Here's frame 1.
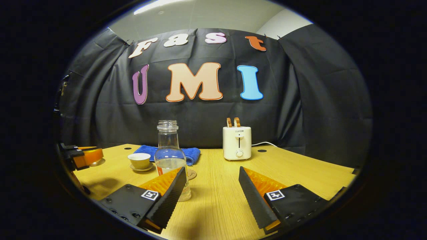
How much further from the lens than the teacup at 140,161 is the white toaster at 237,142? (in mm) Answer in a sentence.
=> Depth-wise, the white toaster at 237,142 exceeds the teacup at 140,161 by 171 mm.
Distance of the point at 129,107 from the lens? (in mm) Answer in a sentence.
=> From the viewpoint of this photo, the point at 129,107 is 624 mm away.
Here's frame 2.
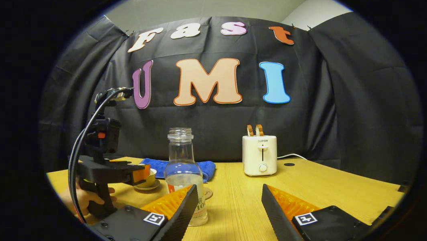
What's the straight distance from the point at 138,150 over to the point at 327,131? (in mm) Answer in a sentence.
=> The 3D distance between the point at 138,150 and the point at 327,131 comes to 1195 mm.
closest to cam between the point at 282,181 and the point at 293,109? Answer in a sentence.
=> In this photo, of the point at 282,181 and the point at 293,109, the one closer to the camera is the point at 282,181.
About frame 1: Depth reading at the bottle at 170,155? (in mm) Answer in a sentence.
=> The bottle at 170,155 is at a depth of 165 mm.
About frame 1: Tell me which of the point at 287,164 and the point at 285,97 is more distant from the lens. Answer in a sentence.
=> In terms of distance to the camera, between the point at 287,164 and the point at 285,97 the larger belongs to the point at 285,97.
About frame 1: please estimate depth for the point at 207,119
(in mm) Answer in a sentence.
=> The point at 207,119 appears at a camera distance of 676 mm.
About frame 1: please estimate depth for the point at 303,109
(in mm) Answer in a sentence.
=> The range from the camera to the point at 303,109 is 569 mm.
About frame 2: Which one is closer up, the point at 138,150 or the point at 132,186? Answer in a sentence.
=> Depth-wise, of the point at 138,150 and the point at 132,186, the nearer is the point at 132,186.
